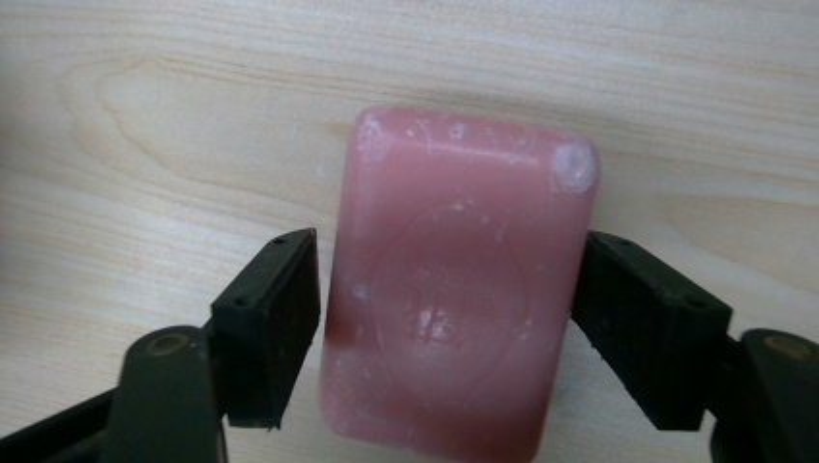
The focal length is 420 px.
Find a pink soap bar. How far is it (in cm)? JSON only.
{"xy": [468, 190], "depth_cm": 7.3}
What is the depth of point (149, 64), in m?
0.118
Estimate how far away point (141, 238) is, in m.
0.126
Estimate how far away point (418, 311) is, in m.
0.078
